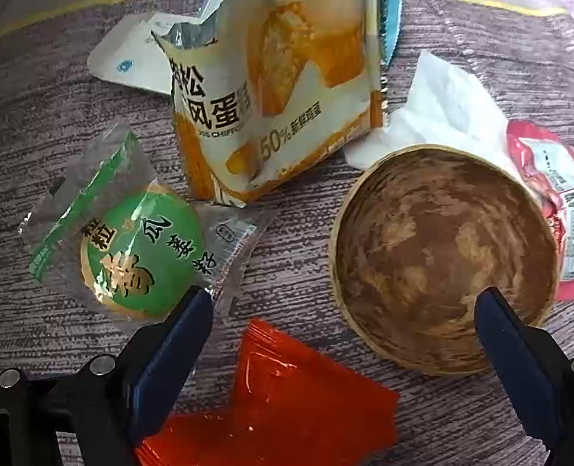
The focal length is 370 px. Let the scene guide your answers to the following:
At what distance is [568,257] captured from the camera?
6.08 inches

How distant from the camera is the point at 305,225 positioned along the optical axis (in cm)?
17.5

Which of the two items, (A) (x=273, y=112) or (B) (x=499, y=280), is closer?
(A) (x=273, y=112)

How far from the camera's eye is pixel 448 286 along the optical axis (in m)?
0.168

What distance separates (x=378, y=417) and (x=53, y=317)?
0.488 ft

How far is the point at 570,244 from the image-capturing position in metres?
0.153

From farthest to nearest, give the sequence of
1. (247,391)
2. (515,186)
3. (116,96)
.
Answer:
1. (116,96)
2. (515,186)
3. (247,391)

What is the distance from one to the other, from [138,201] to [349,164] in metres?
0.107

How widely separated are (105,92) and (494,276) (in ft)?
0.778

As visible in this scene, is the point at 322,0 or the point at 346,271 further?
the point at 346,271

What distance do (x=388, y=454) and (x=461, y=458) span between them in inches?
1.55

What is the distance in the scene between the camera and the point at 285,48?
12.9 centimetres

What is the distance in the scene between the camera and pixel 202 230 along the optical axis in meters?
0.139

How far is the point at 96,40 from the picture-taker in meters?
0.198

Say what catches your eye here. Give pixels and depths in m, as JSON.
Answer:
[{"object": "torn yellow-and-white cake bag", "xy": [285, 71], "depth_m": 0.133}, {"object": "white crumpled tissue", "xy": [446, 113], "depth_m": 0.202}, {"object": "crumpled orange-red foil wrapper", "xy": [280, 433], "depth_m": 0.109}, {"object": "pink-and-white printed packet", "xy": [571, 213], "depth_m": 0.154}, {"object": "brown marbled round bowl", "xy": [443, 267], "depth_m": 0.171}, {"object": "purple wood-grain tablecloth", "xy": [470, 60], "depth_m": 0.227}]

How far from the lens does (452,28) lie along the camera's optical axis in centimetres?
23.6

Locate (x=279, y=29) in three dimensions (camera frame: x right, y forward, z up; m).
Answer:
(-0.005, 0.123, 0.077)

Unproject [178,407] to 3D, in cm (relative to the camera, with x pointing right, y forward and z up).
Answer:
(-4.9, 14.1, -7.6)
